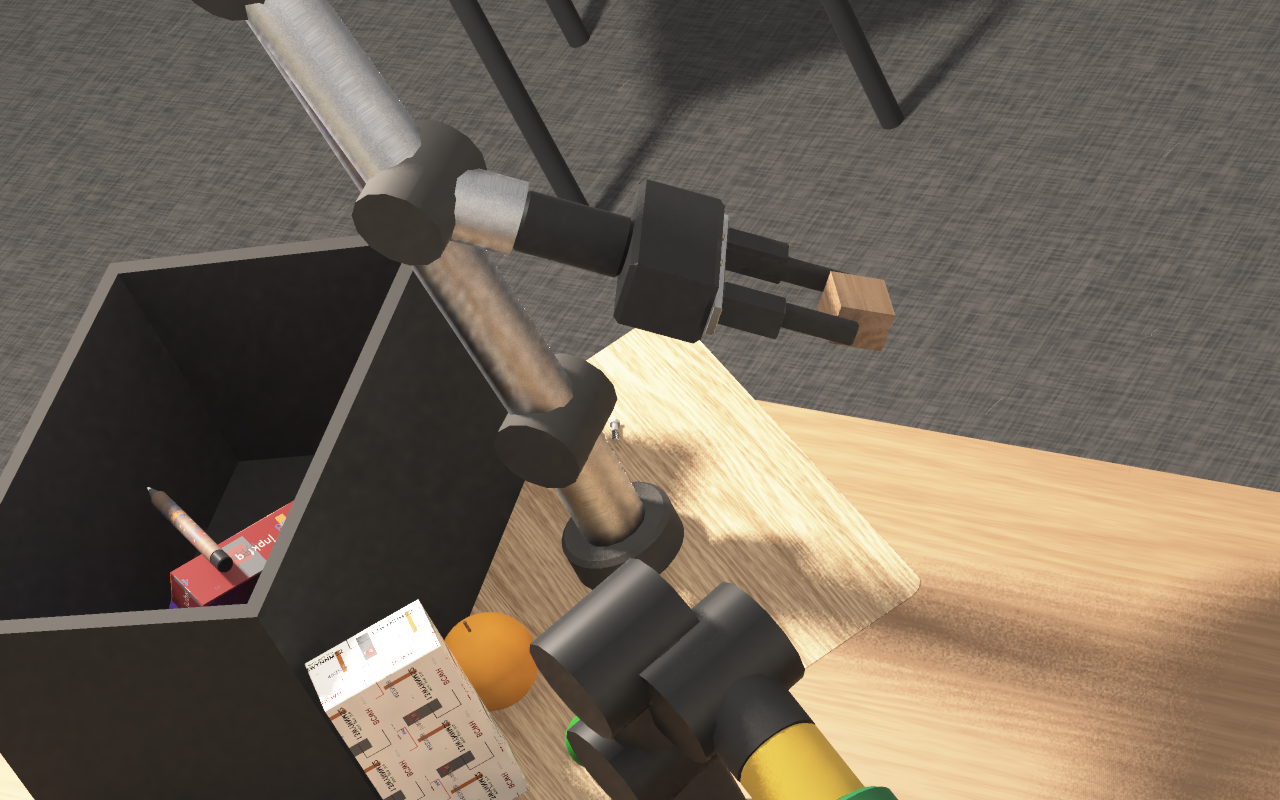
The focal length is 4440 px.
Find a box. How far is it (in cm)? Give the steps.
Position in the image: (414, 714)
Edges: (359, 762), (474, 690)
Size in pixels = sqrt((474 - 359)^2 + (762 - 690)^2) = 136 px
True size: about 9.7 cm
Depth = focal length * true size / size in pixels = 4440 * 9.7 / 136 = 316.7 cm
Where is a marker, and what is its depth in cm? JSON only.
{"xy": [190, 530], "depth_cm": 344.2}
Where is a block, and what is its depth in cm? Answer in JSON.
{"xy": [860, 307], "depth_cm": 303.4}
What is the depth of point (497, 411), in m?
3.460
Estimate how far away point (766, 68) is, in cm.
527.4
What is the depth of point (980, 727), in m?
3.092
